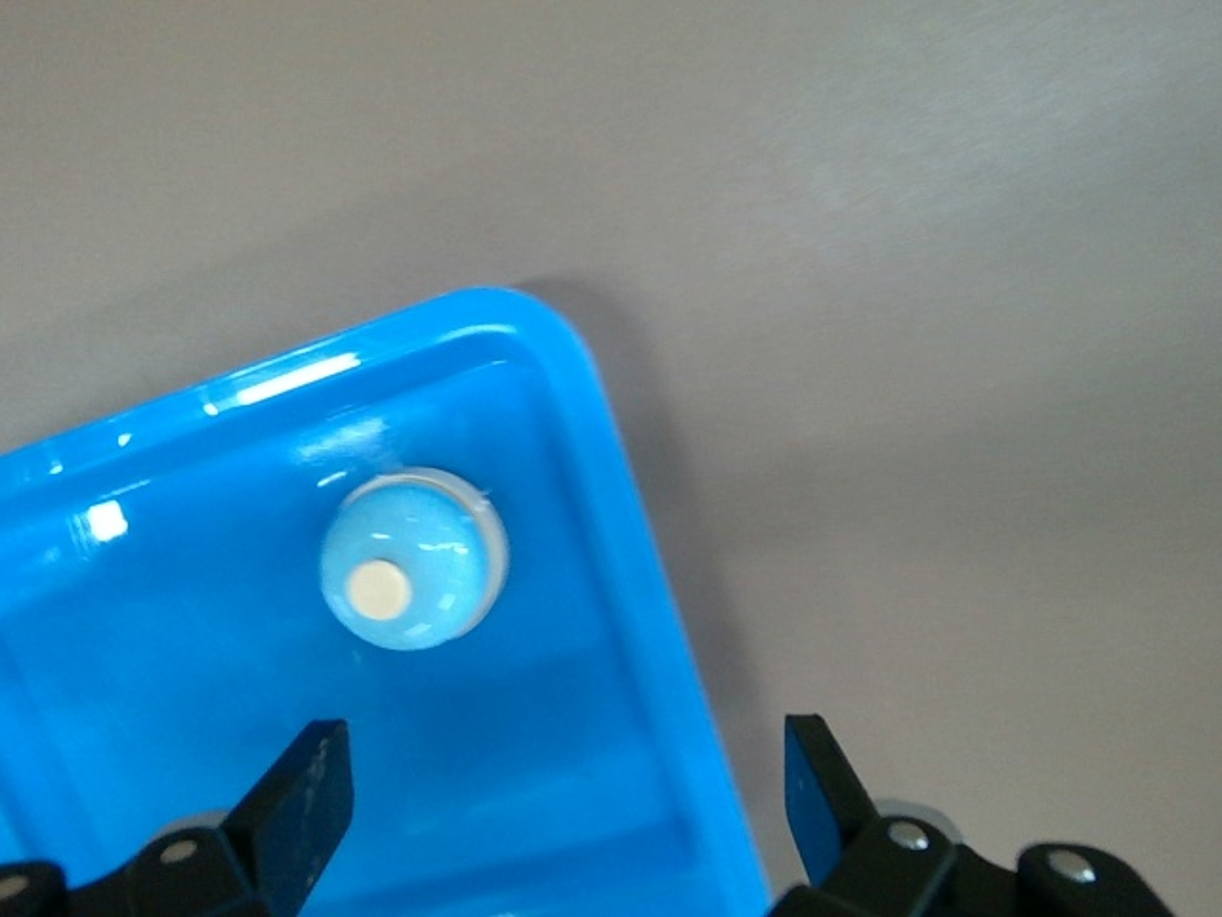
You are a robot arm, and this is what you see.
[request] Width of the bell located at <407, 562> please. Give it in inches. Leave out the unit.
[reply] 2.4
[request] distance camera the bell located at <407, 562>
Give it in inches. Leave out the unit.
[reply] 9.3
